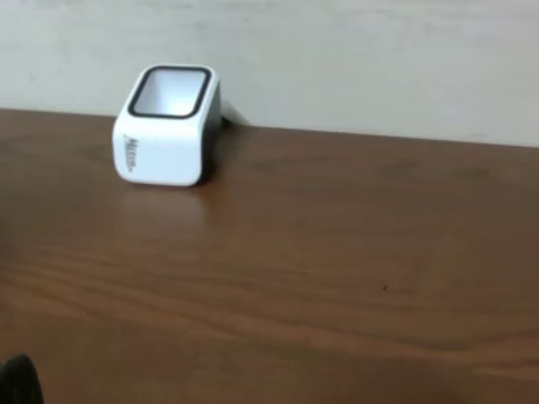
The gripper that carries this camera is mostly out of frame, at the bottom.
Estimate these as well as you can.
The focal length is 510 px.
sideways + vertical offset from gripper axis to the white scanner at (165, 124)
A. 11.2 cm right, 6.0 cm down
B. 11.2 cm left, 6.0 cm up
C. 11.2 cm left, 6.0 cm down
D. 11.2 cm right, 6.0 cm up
C. 11.2 cm left, 6.0 cm down
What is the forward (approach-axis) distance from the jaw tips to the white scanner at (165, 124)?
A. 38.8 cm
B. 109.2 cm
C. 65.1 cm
A. 38.8 cm
